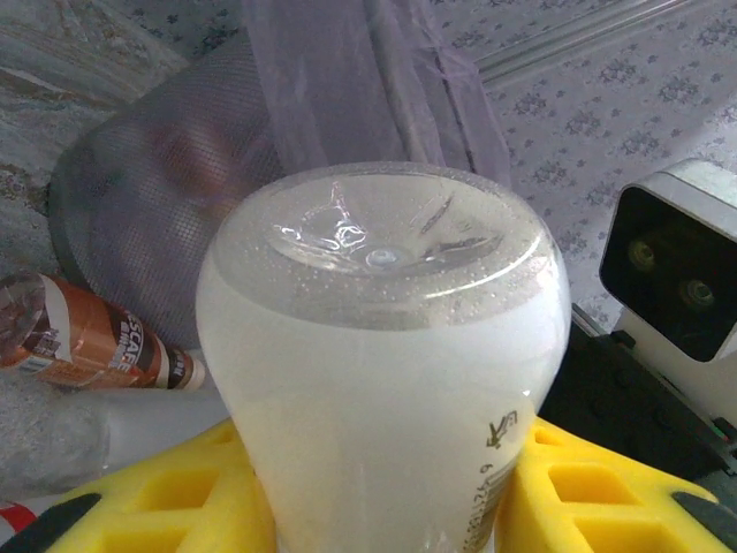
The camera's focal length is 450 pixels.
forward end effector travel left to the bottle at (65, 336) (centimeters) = 14.5
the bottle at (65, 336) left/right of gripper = left
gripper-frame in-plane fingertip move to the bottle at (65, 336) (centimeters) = 18.0 left / 6.9 down
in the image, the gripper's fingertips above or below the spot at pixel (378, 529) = above
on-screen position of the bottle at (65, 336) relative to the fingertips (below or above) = above
